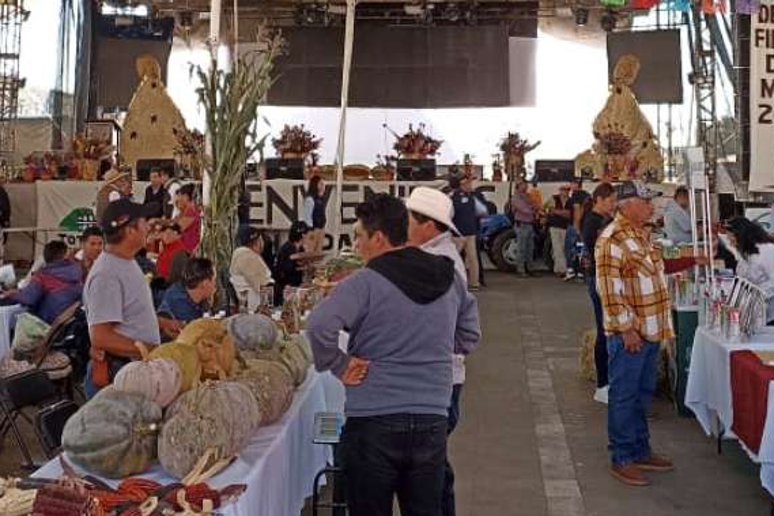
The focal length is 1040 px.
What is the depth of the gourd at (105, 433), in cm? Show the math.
Endpoints: (61, 435), (158, 434)
Physical size: about 29.3 cm
Size in the image = sqrt((158 - 61)^2 + (435 - 434)^2) = 97 px
Depth = focal length * physical size / size in the image = 1040 * 29.3 / 97 = 314.1 cm
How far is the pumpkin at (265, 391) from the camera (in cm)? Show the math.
Endpoints: (249, 360), (279, 419)
Physical size: about 24.7 cm
Size in the image = sqrt((279 - 249)^2 + (419 - 360)^2) = 66 px
Depth = focal length * physical size / size in the image = 1040 * 24.7 / 66 = 389.2 cm
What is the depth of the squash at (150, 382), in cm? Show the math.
Endpoints: (110, 385), (181, 385)
Physical size: about 22.9 cm
Size in the image = 181 - 110 = 71 px
Depth = focal length * physical size / size in the image = 1040 * 22.9 / 71 = 335.4 cm
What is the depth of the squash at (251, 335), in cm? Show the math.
Endpoints: (229, 332), (281, 332)
Physical size: about 21.9 cm
Size in the image = 281 - 229 = 52 px
Depth = focal length * physical size / size in the image = 1040 * 21.9 / 52 = 438.0 cm
